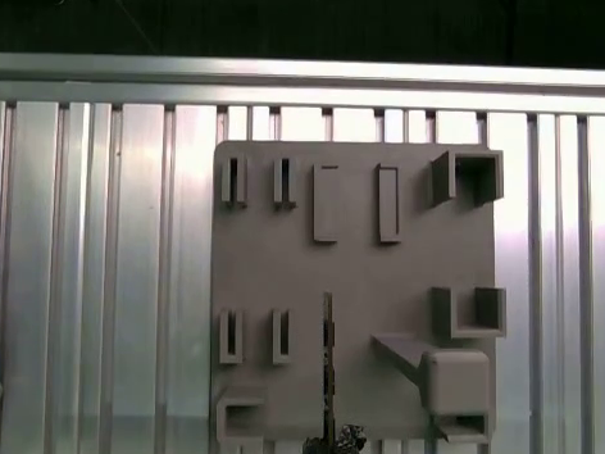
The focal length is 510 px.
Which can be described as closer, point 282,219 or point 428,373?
point 428,373

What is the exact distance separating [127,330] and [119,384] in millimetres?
39

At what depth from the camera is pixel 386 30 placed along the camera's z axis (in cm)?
124.3

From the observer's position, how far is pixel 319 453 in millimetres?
155

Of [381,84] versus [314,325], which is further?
[381,84]

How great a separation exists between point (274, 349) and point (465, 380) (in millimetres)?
144

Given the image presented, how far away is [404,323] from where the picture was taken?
368mm

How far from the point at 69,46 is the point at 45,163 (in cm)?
99.6

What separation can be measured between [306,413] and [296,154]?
0.619 feet

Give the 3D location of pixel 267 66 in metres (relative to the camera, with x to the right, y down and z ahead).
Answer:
(-0.027, -0.121, 0.388)

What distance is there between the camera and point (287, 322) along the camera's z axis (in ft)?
1.172

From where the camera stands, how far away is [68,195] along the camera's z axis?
1.220 feet

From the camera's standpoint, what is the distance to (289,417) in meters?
0.361

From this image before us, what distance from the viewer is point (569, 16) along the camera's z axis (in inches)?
49.79

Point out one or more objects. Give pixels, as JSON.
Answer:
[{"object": "stick", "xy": [328, 362]}]

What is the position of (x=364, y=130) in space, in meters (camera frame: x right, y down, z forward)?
(0.047, -0.073, 0.386)

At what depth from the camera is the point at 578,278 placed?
0.383m

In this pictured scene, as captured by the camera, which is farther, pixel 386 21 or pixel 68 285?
pixel 386 21
